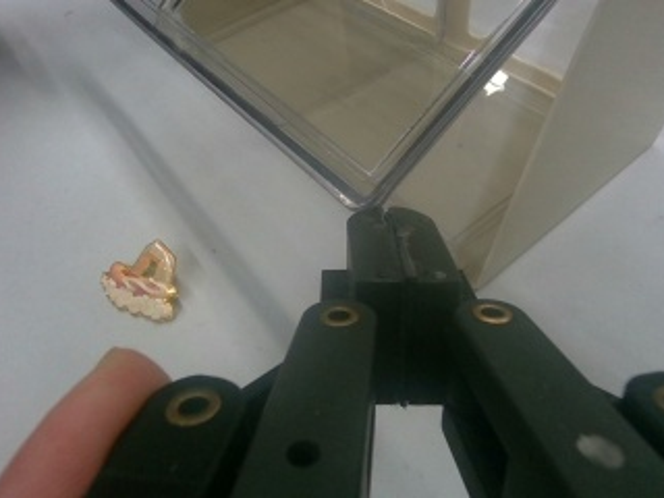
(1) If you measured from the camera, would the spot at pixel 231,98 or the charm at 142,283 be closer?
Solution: spot at pixel 231,98
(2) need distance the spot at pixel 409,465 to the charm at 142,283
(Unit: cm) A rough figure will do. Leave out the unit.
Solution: 12
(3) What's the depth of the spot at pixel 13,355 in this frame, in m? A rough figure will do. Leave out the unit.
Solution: 0.18
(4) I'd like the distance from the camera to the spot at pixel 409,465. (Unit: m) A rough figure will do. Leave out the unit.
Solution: 0.14
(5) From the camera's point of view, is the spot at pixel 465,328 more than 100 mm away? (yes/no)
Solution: no
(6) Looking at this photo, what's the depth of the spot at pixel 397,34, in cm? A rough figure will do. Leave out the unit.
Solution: 28
